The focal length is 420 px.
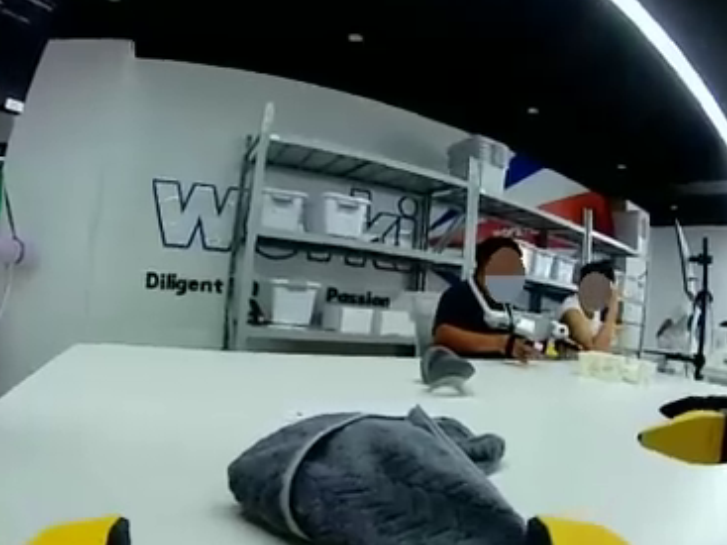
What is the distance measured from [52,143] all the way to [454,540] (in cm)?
291.5

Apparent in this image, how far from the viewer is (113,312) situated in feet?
7.73

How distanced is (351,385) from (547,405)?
0.44 meters

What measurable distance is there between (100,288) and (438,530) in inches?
106.28

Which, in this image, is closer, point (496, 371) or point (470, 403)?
point (470, 403)

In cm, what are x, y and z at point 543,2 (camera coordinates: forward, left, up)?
(199.0, -110.4, 168.7)

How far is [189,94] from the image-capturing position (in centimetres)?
258.4

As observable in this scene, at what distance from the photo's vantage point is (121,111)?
2.33 meters

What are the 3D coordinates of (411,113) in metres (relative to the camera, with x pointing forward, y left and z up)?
(3.422, -0.416, 1.378)

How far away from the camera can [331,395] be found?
0.76 metres

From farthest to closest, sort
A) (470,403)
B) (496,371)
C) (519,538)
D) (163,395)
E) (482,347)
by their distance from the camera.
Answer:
1. (482,347)
2. (496,371)
3. (470,403)
4. (163,395)
5. (519,538)

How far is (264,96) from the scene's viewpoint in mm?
2845

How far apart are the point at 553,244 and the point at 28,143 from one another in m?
4.72

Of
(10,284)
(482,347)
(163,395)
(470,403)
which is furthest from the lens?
(10,284)

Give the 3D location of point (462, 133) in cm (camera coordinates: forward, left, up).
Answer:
(366.9, -91.8, 130.5)

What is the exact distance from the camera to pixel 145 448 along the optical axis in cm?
39.8

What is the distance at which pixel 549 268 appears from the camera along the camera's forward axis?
3475 millimetres

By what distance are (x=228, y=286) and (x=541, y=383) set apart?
86.11 inches

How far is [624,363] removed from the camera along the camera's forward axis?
1267mm

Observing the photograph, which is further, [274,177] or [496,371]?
[274,177]

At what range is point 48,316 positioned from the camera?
2054 mm

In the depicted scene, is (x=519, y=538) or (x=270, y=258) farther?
(x=270, y=258)

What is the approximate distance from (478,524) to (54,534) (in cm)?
25.9
